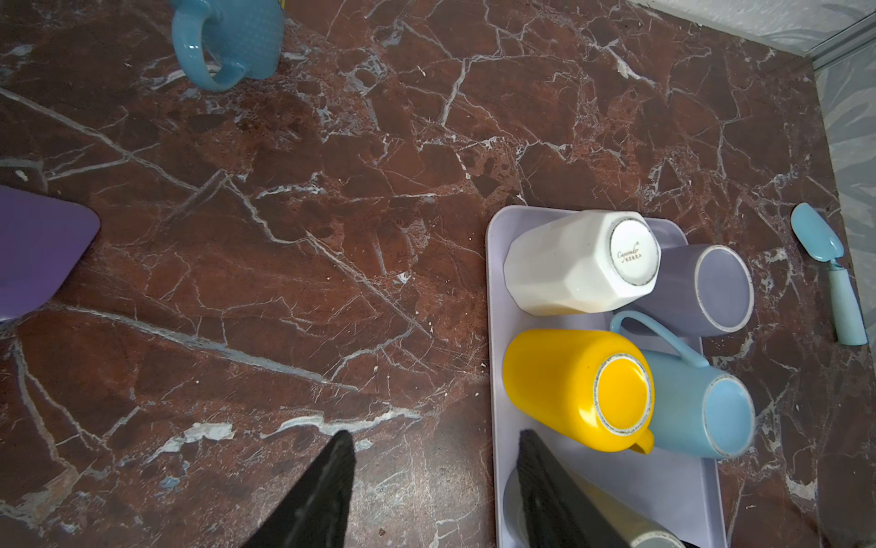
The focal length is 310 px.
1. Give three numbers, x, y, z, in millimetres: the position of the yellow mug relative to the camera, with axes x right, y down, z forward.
(97, 68, 212)
